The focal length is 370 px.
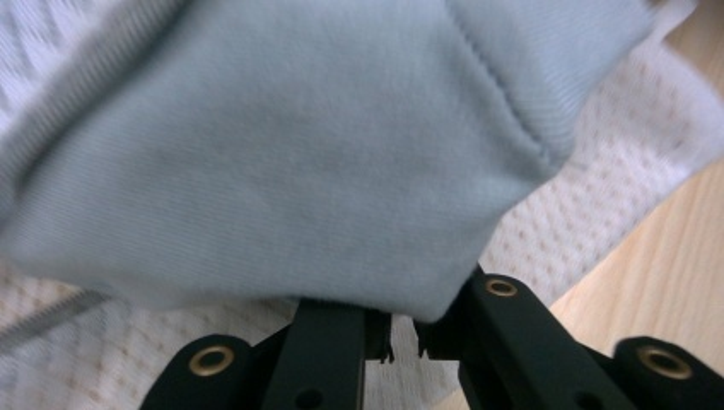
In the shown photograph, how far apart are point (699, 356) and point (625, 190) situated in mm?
56

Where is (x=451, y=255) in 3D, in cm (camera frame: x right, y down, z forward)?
(1.7, 1.0, 7.0)

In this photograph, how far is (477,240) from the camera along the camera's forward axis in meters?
0.07

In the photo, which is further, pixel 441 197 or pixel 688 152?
pixel 688 152

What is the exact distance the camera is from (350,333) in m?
0.06

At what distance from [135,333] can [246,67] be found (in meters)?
0.08

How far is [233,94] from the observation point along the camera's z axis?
0.218 feet

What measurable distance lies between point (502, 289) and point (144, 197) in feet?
0.23

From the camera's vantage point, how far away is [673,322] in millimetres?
116

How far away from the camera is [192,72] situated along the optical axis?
68mm

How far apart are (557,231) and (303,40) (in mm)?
106

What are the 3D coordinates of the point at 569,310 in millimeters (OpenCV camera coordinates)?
(66, 33, 116)

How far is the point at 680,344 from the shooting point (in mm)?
114

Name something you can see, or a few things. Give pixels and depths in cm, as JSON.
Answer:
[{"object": "garment", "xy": [299, 144], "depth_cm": 6.7}]

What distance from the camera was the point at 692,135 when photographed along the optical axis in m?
0.14

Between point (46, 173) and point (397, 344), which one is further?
point (397, 344)

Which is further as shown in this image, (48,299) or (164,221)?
(48,299)

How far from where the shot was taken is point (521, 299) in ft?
0.22
